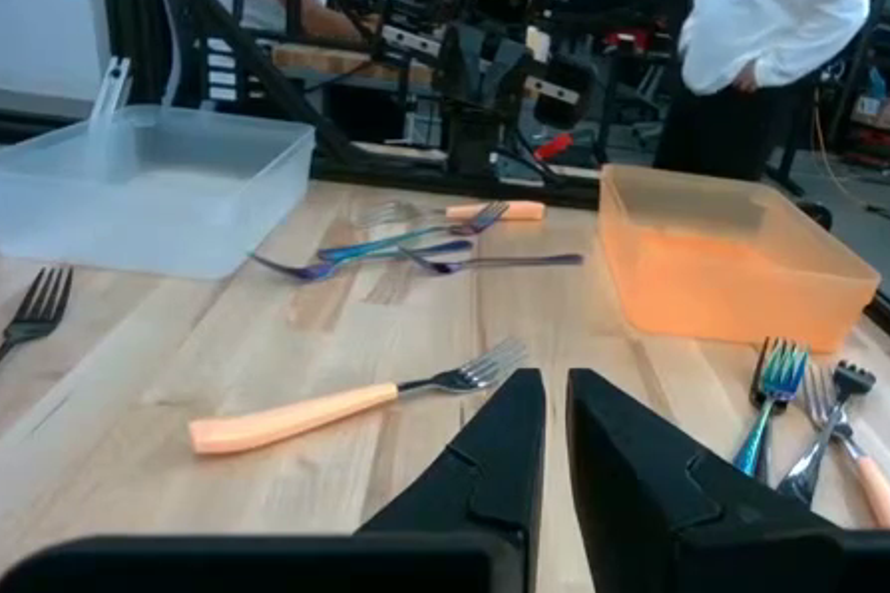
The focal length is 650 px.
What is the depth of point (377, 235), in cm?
52.9
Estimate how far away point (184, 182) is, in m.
0.61
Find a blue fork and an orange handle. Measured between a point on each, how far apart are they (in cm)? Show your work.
Blue fork: at (339, 253), depth ≈ 48.4 cm
Orange handle: at (237, 434), depth ≈ 29.6 cm
Gap in the image plane ≈ 9.5 cm
Depth gap = 48.4 − 29.6 = 18.8 cm
Distance = √(gap in the image plane² + depth gap²) = √(9.5² + 18.8²) = 21.1 cm
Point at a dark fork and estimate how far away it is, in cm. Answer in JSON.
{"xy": [42, 307], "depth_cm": 37.9}
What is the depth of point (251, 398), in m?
0.33
